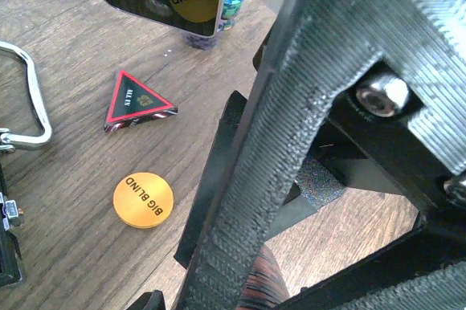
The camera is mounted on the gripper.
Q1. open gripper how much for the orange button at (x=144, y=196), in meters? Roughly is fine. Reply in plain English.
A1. A grasp on the orange button at (x=144, y=196) requires a jaw opening of about 0.05 m.

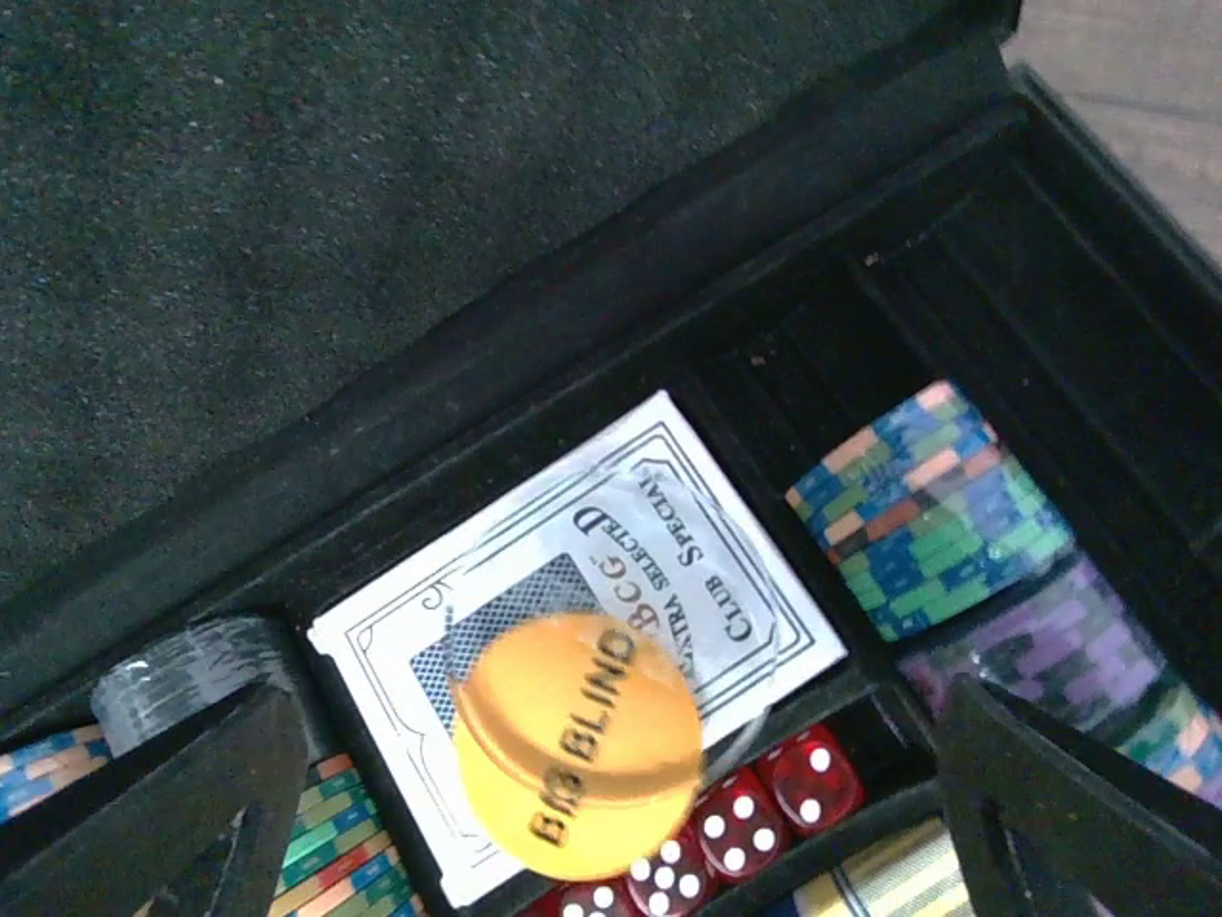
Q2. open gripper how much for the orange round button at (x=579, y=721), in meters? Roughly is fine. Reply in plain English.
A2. A grasp on the orange round button at (x=579, y=721) requires a jaw opening of about 0.05 m.

